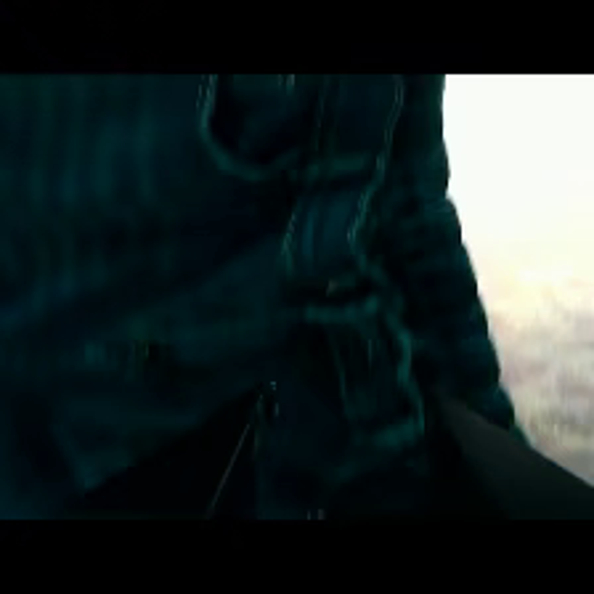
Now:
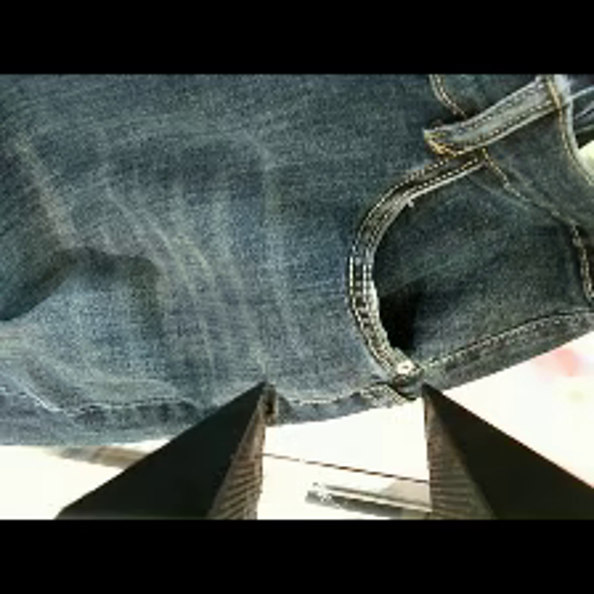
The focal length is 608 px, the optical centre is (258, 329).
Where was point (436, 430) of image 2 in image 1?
on the gripper
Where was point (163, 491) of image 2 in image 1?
on the gripper
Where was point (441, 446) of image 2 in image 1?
on the gripper
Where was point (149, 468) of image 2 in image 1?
on the gripper
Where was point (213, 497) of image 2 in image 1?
on the gripper
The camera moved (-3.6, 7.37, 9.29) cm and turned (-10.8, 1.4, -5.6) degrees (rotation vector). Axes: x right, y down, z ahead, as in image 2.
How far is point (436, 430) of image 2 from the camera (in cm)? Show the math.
In image 1: it moves with the camera, so can't triangulate
Depth ≈ 14.4 cm
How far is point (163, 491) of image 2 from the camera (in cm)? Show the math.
In image 1: it moves with the camera, so can't triangulate
Depth ≈ 10.4 cm
